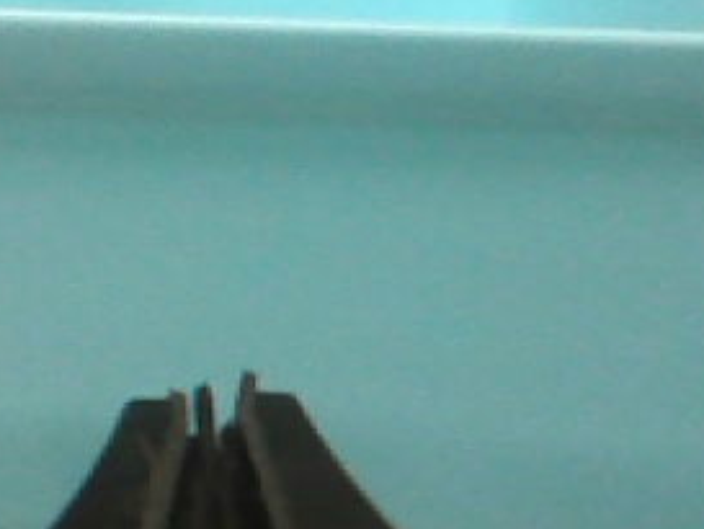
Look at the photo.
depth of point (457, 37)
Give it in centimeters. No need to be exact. That's 18 cm.
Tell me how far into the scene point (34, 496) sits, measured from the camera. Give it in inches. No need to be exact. I'd estimate 8 in.
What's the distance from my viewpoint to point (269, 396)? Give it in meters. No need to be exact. The depth is 0.12 m.
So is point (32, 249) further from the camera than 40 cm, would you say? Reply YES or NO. NO
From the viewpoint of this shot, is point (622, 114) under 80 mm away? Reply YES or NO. NO
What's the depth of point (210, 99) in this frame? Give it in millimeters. I'd estimate 177 mm.
